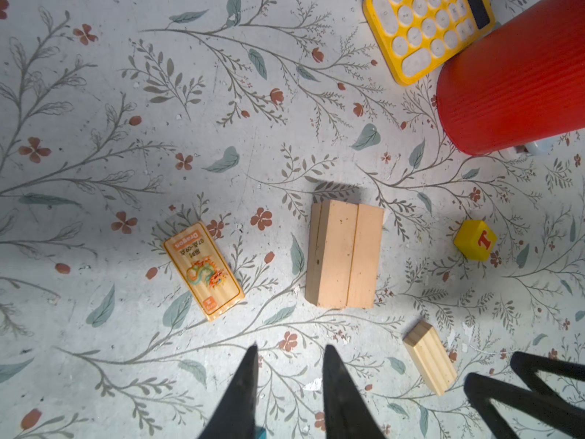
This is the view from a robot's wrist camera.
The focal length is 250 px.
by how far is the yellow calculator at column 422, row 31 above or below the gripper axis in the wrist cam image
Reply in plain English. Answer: 5.2 in up.
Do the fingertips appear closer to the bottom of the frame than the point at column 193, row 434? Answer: No.
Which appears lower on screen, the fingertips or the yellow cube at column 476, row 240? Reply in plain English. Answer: The fingertips are lower in the shot.
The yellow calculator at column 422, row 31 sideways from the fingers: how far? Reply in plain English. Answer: 5.1 in to the right.
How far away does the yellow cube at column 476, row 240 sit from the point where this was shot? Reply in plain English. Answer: Somewhere near 9.7 in.
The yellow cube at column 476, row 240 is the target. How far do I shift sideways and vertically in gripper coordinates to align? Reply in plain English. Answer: The gripper should go 7.5 in to the right and 1.6 in down.
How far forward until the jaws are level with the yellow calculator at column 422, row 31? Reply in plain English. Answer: 8.7 in ahead.
